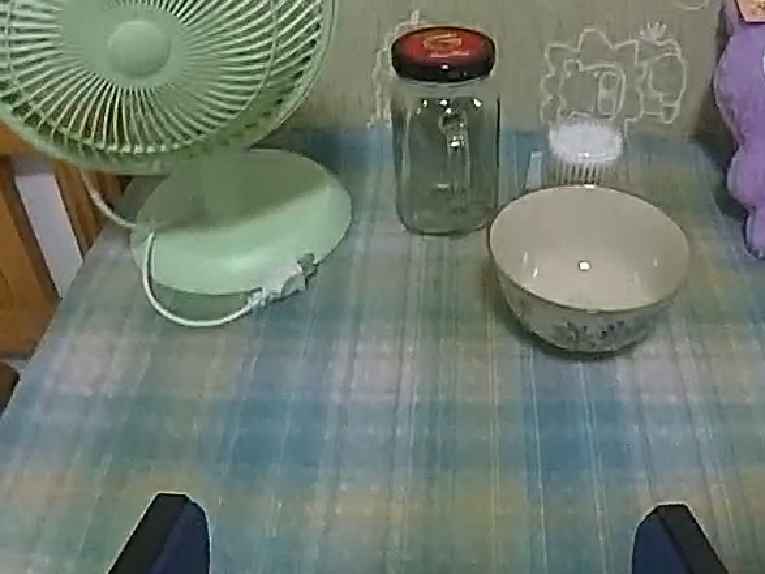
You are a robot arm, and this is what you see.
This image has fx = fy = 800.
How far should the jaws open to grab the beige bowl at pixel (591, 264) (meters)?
0.118 meters
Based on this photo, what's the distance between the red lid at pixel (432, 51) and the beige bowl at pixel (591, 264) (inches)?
7.0 inches
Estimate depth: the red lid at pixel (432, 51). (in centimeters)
52.5 centimeters
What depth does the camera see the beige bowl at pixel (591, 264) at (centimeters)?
51.5 centimeters
